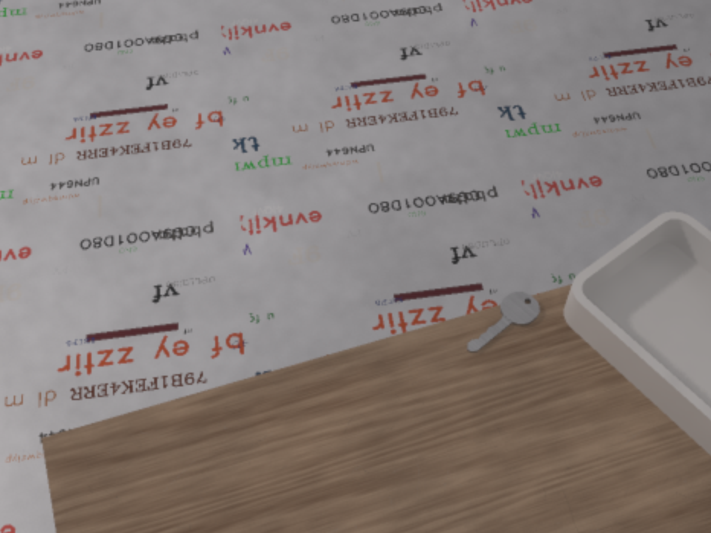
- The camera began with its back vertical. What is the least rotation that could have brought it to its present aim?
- approximately 54 deg
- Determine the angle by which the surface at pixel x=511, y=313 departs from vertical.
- approximately 88 deg
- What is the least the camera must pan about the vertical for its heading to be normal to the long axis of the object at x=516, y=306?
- approximately 41 deg
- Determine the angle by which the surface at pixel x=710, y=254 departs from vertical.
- approximately 1 deg
